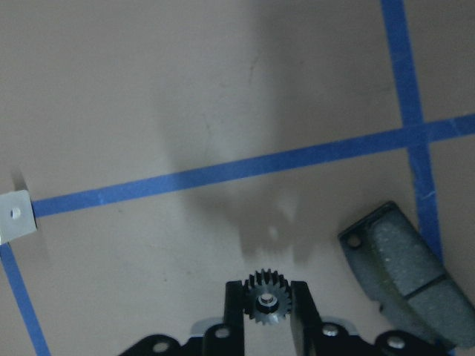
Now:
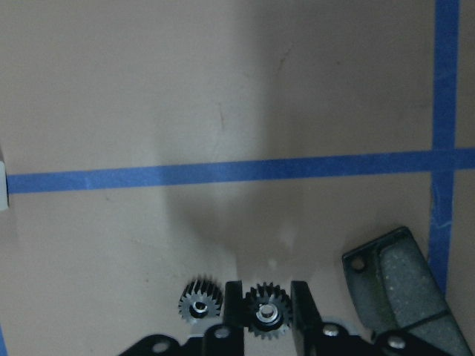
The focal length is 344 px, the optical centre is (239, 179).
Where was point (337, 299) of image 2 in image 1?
[340, 276]
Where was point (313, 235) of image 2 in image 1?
[308, 220]
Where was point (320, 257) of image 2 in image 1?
[319, 239]
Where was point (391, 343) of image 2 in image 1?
on the gripper
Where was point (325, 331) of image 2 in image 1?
on the gripper
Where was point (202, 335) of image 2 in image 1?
on the gripper
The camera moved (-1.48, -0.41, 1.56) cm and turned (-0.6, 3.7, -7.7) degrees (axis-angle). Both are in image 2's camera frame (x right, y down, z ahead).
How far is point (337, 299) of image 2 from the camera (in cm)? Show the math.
In image 1: (340, 276)
Lens distortion: small
With the camera's turn undone = (340, 276) rotated by (0.6, -3.7, 7.7) degrees = (303, 282)
Parallax in x = 303 - 337 = -34 px
Pixels from centre = 303 - 239 = 64 px
Depth = (focal length * move right - pixels from centre * move ahead) / parallax = (344 * (-1.48) - 64 * 1.56) / (-34) = (-509.12 - 99.84) / (-34) = -608.96 / (-34) = 17.9 cm
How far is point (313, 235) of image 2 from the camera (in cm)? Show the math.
In image 1: (308, 220)
Lens distortion: small
With the camera's turn undone = (308, 220) rotated by (0.6, -3.7, 7.7) degrees = (279, 223)
Parallax in x = 279 - 313 = -34 px
Pixels from centre = 279 - 239 = 40 px
Depth = (focal length * move right - pixels from centre * move ahead) / parallax = (344 * (-1.48) - 40 * 1.56) / (-34) = (-509.12 - 62.4) / (-34) = -571.52 / (-34) = 16.8 cm
